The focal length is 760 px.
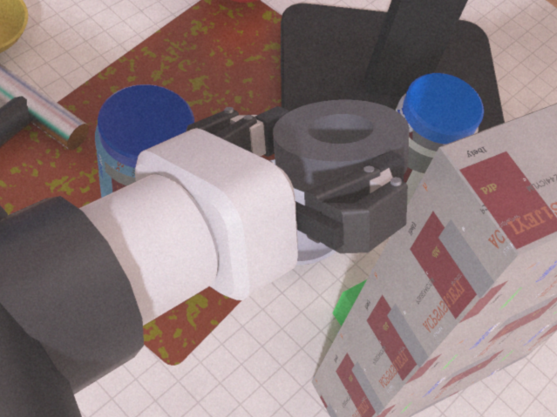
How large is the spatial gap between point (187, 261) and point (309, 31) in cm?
51.8

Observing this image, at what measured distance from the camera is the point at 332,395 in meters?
0.552

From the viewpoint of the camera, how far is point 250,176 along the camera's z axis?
30.2cm

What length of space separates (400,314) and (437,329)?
1.33 inches

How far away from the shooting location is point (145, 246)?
283 millimetres

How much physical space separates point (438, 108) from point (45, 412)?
40.7 cm

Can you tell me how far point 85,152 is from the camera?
0.666 meters

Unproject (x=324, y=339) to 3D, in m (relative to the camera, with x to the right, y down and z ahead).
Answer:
(0.037, 0.106, 0.606)

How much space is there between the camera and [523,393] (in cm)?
60.6

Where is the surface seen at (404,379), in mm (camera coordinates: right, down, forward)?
(73, 98, 433)

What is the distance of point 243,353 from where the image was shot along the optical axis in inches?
23.25

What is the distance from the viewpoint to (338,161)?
1.125 feet

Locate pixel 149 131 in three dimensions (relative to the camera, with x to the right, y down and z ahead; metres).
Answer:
(-0.093, -0.055, 0.549)

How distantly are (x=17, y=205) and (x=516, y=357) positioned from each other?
421 mm

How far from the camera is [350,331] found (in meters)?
0.480

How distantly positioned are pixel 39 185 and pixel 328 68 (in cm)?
29.5

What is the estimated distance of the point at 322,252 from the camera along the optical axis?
63.1cm
